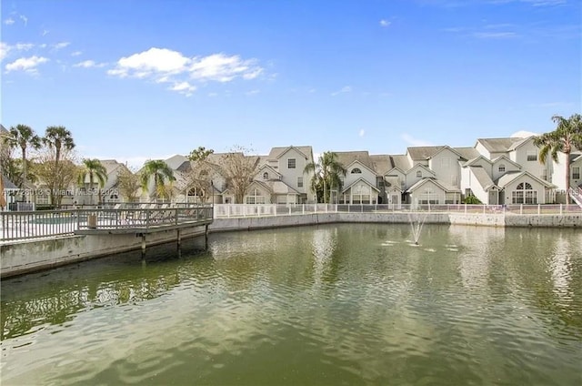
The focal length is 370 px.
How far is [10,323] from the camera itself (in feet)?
33.4

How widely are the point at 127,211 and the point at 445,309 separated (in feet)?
54.7

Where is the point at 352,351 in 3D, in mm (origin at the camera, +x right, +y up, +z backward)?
(1395, -3606, -8305)

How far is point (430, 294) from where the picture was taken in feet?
42.5

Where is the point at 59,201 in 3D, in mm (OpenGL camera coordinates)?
(-26676, -996, -42125)

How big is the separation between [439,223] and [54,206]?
41.8 meters

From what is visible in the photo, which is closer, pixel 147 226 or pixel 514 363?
pixel 514 363

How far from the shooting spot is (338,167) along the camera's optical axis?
49.4 m

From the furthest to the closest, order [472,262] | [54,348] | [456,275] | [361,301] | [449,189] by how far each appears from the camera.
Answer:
[449,189] > [472,262] > [456,275] > [361,301] > [54,348]

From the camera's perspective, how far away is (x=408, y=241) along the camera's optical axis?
87.4ft

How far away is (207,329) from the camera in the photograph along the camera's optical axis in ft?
31.9

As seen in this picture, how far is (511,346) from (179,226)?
18.5 metres

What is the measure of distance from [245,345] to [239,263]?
1028 centimetres

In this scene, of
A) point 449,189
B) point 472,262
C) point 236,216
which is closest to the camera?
point 472,262

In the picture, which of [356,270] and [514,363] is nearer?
[514,363]

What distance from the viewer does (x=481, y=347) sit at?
8.55 meters

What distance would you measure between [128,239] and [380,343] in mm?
17001

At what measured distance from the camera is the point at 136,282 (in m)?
14.9

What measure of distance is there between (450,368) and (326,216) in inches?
1356

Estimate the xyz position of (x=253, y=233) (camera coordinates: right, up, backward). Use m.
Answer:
(-3.36, -3.60, -32.50)

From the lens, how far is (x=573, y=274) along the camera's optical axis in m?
16.1

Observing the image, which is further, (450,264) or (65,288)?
(450,264)

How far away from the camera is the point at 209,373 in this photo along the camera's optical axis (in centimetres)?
736
